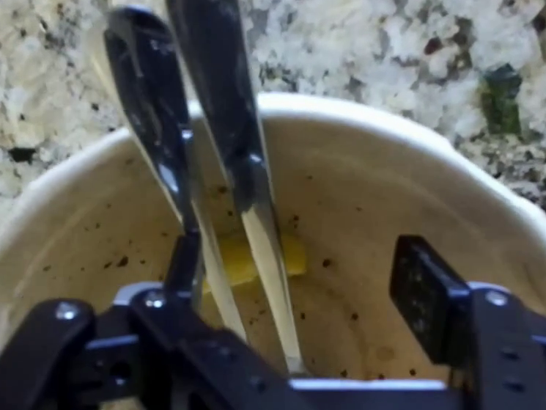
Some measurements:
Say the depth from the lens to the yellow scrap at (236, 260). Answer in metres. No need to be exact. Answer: Around 0.18 metres.
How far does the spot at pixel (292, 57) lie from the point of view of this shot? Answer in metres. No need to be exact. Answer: Around 0.20 metres.
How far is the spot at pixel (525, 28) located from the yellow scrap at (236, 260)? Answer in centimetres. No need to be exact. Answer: Around 13 centimetres.
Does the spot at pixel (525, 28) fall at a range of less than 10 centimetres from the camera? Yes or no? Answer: No.
